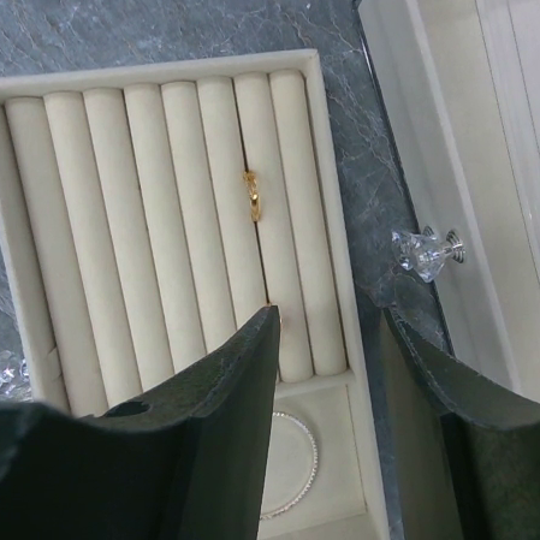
Question: From the crystal knob @ (422, 253), which vertical direction in the image leads to the beige box @ (344, 505)? Say up or down.
Answer: down

Question: To come in line with the gripper, should the crystal knob @ (422, 253) be moved right or left in this photo?
Answer: left

